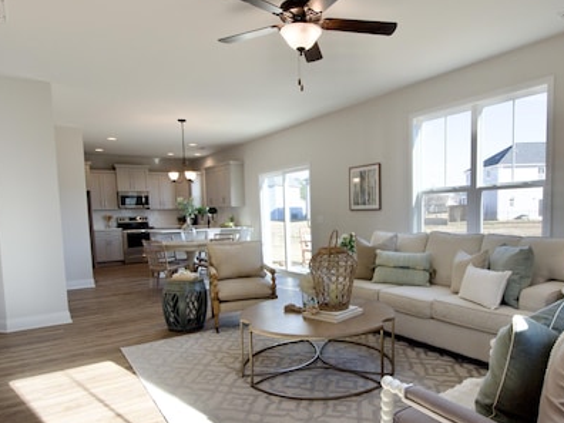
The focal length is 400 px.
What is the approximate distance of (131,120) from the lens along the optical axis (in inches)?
265

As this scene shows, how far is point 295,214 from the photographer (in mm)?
7767

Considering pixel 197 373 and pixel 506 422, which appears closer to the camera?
pixel 506 422

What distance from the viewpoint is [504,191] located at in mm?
4027

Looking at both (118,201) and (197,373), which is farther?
(118,201)

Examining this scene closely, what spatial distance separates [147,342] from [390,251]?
8.85 feet

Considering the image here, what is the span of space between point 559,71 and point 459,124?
111cm

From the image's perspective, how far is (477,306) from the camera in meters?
2.95

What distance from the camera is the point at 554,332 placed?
1.24m

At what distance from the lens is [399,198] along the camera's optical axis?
16.7ft

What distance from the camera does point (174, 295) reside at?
433cm

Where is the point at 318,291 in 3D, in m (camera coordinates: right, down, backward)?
(0.28, 0.60, -2.92)

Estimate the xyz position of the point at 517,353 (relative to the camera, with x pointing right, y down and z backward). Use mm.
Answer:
(759, 458, -1197)

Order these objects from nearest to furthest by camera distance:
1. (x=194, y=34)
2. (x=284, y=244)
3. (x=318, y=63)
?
1. (x=194, y=34)
2. (x=318, y=63)
3. (x=284, y=244)

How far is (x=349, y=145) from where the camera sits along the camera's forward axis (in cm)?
595

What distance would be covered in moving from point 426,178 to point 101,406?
4.10 metres

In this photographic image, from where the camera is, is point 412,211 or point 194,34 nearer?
point 194,34

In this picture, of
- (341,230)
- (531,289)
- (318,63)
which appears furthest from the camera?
(341,230)

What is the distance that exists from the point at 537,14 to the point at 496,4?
17.7 inches

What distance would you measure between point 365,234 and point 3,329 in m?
4.54

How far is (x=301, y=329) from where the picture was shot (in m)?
2.63

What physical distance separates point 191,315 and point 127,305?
1888mm

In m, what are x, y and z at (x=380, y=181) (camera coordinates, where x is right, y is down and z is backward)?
(1.37, -0.39, -5.39)
